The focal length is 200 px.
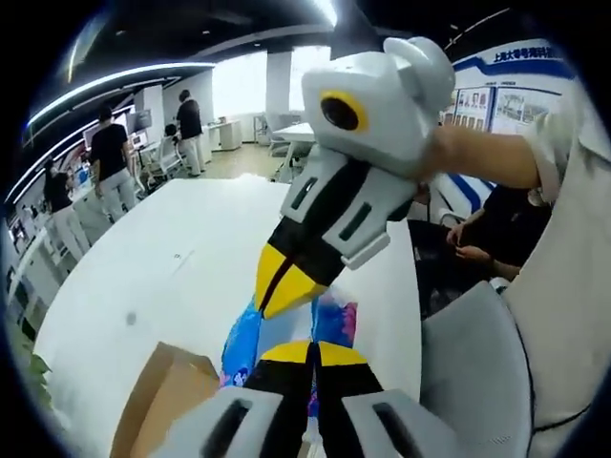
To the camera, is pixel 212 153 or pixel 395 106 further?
pixel 212 153

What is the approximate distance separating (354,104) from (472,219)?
116.3 centimetres

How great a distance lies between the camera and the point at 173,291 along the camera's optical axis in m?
0.365

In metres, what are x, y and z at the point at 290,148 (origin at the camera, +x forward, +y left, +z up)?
(2.044, 0.275, 1.119)

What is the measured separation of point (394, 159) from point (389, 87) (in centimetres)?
3.7

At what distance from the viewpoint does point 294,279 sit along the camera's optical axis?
4.66 inches

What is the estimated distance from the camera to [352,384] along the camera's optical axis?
63mm

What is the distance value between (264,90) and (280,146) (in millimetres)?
2486

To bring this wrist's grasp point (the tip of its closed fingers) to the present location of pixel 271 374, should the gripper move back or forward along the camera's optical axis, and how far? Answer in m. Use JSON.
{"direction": "back", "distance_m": 0.053}

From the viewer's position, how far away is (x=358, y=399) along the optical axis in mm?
52

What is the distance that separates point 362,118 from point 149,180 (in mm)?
3309

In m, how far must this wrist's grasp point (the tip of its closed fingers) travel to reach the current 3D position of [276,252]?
0.053

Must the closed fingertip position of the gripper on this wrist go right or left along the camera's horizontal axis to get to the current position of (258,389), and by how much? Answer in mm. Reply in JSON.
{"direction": "left", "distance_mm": 18}

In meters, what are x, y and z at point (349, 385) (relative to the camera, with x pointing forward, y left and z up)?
(0.062, -0.013, -0.051)

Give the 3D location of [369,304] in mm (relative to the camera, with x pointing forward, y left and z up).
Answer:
(374, -107, -110)

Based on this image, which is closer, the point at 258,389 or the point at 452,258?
the point at 258,389

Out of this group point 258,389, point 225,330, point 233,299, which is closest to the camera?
point 258,389

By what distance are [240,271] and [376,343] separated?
31.8 centimetres

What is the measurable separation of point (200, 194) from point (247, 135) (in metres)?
4.110

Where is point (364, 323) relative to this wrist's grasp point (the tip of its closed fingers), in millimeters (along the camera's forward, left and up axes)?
(218, -92, -87)

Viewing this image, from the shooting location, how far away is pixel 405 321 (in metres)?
0.345

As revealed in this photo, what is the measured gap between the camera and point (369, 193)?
0.110 meters

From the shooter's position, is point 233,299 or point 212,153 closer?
point 233,299

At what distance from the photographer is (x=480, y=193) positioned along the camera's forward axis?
151.8 centimetres

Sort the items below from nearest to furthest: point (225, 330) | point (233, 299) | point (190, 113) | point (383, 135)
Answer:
1. point (383, 135)
2. point (225, 330)
3. point (233, 299)
4. point (190, 113)

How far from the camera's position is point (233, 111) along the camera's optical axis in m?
3.544

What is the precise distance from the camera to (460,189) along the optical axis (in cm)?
190.4
